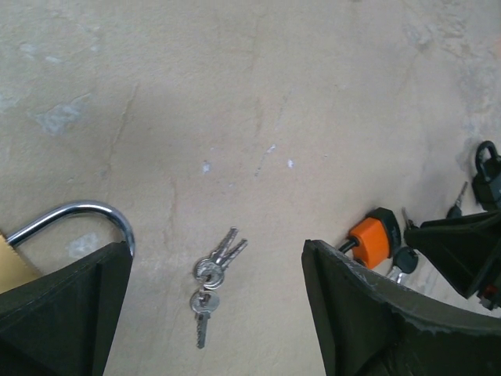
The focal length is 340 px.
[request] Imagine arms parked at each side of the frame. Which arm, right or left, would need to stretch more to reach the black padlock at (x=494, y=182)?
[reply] left
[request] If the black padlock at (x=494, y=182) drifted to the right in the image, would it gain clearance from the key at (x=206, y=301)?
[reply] yes
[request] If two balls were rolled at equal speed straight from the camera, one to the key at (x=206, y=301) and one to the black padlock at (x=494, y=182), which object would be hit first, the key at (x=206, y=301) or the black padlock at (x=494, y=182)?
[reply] the key
